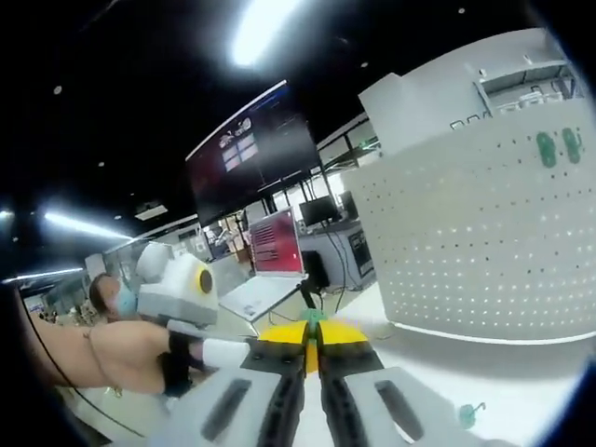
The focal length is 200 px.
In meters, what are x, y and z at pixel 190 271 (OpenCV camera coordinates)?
(-0.103, 0.037, 0.145)

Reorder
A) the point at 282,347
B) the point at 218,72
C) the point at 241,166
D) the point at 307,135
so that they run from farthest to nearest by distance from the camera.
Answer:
1. the point at 218,72
2. the point at 241,166
3. the point at 307,135
4. the point at 282,347

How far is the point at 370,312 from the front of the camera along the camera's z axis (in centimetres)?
50.7

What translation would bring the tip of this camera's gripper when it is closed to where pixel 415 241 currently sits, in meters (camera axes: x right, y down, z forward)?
(0.171, -0.034, 0.178)

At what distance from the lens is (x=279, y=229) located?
72.2 cm

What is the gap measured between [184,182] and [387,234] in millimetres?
5161

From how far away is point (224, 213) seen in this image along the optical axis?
2.383ft

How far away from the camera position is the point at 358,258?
2.547m

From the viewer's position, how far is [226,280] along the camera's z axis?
394.7 centimetres

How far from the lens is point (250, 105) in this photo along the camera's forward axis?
1.907ft

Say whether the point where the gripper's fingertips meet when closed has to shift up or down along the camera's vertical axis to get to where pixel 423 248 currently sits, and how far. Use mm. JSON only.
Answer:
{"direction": "up", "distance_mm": 23}

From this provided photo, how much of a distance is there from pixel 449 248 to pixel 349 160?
13.617 ft

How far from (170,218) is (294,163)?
6.126 m

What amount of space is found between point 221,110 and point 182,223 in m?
4.287

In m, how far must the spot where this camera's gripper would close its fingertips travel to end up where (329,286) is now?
2.622

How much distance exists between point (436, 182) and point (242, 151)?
0.607 m

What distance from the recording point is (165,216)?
4.925 metres

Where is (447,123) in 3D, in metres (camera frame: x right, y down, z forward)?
(1.759, -1.351, 1.796)

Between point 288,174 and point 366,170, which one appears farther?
point 288,174

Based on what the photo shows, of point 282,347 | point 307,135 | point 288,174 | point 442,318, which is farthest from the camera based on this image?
point 288,174

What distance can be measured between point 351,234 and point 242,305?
207.5cm

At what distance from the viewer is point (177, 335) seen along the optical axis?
0.349ft

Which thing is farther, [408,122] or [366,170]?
[408,122]

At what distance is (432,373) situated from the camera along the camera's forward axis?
0.726ft

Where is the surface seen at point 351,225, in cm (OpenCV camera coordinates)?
(55.7, -4.2, 259.9)

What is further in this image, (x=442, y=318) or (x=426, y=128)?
(x=426, y=128)

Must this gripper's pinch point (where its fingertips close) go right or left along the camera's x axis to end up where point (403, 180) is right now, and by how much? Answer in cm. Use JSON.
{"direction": "right", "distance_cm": 14.1}
